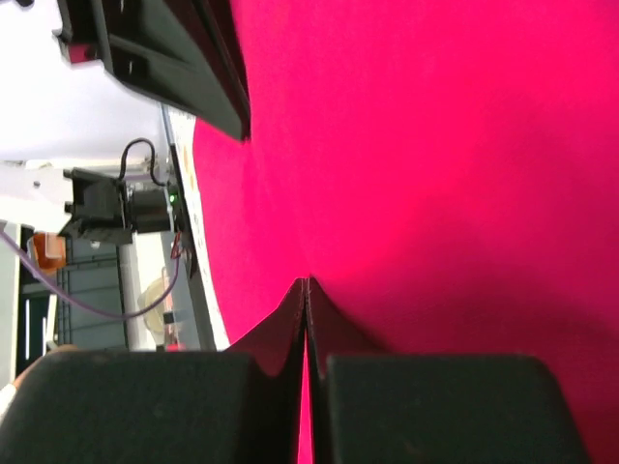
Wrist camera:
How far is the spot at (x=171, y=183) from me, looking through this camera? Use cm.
56.8 centimetres from the camera.
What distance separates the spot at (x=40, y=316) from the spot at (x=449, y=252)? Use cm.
Around 305.0 centimetres.
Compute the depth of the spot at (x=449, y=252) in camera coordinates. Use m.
The spot at (x=449, y=252) sits about 0.088 metres away.
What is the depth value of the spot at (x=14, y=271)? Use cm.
The spot at (x=14, y=271) sits about 254.2 centimetres away.
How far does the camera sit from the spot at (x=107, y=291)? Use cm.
I'd estimate 233.6 centimetres.
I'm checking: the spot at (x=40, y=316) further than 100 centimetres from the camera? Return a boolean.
true
